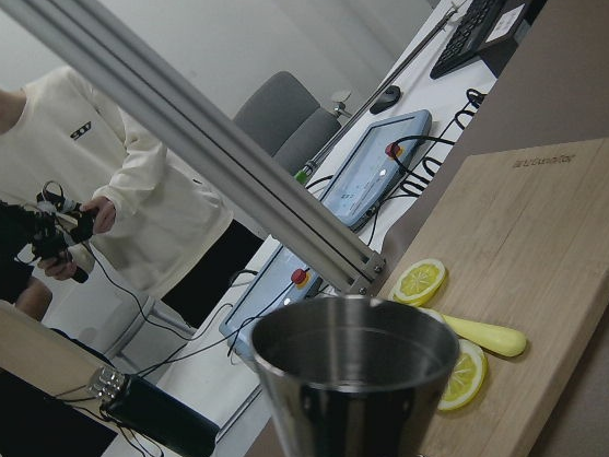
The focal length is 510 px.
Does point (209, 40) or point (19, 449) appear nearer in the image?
point (19, 449)

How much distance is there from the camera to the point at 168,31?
235.9 cm

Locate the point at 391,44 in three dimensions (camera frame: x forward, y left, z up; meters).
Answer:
(2.515, -0.430, 0.906)

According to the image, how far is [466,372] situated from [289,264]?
65.5 centimetres

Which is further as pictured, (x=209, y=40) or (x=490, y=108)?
(x=209, y=40)

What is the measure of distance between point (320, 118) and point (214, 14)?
742 millimetres

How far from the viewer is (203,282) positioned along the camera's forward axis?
4.909 ft

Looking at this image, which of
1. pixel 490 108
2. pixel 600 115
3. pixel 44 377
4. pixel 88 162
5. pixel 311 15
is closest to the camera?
pixel 600 115

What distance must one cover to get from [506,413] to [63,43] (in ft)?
1.564

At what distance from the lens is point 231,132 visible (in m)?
0.528

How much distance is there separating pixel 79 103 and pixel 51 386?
781mm

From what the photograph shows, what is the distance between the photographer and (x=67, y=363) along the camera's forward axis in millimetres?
1037

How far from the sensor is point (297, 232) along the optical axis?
1.860ft

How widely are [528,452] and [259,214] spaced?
33.5 centimetres

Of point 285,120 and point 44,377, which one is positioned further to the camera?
point 285,120

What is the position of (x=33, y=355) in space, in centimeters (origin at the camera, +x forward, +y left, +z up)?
(101.2, 54.2, -25.5)

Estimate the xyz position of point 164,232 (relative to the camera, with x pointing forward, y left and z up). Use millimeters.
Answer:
(1420, 390, -11)

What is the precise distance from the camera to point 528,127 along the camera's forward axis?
596 millimetres

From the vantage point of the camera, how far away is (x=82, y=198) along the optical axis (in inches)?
57.03

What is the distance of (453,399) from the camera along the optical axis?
387 millimetres

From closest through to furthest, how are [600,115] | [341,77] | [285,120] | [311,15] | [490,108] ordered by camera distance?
[600,115] < [490,108] < [285,120] < [311,15] < [341,77]

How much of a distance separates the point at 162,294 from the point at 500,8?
3.695ft

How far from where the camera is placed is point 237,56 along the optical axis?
2512 mm
